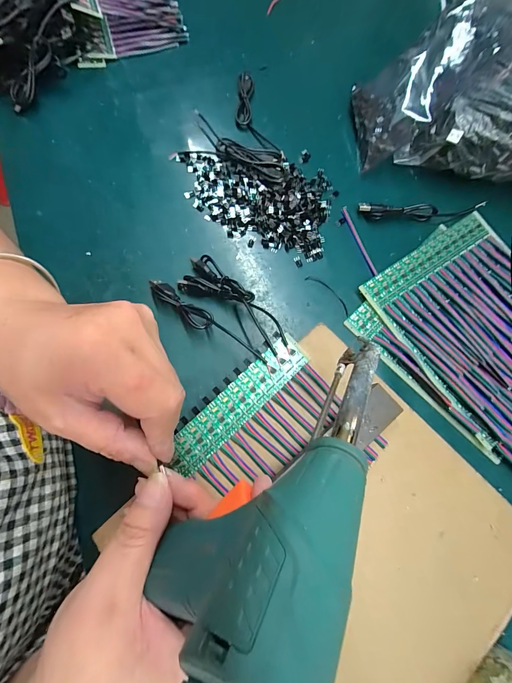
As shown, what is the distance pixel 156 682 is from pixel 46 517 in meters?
0.130

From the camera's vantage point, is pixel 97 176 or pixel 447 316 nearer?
pixel 447 316

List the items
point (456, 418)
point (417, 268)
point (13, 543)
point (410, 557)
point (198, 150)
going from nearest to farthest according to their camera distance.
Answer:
point (13, 543) < point (410, 557) < point (456, 418) < point (417, 268) < point (198, 150)

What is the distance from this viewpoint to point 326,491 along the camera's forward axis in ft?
0.386

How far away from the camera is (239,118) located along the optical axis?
0.385 metres

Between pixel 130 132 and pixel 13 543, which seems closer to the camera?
pixel 13 543

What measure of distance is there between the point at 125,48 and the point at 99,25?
0.117 ft

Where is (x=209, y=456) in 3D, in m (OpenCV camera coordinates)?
(-0.038, 0.094, 0.253)

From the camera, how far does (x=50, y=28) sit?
371 millimetres

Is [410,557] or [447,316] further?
[447,316]

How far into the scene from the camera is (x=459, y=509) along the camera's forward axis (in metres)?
0.251

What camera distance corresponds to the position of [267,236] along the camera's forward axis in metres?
0.346

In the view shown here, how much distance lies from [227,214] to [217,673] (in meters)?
0.358

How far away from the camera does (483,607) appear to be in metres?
0.233

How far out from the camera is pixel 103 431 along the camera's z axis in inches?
6.18

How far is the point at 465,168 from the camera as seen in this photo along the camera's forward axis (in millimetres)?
362

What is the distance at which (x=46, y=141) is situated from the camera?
369 millimetres

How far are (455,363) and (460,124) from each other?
0.249 m

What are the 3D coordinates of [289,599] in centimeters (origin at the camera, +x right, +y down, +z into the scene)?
(1.0, 7.5, 9.0)

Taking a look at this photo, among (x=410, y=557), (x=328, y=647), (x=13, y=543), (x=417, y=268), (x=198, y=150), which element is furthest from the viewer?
(x=198, y=150)

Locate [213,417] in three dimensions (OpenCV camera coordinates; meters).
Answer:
(-0.036, 0.065, 0.261)

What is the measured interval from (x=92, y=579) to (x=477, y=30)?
1.812 feet

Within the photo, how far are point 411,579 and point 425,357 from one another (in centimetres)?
19.0
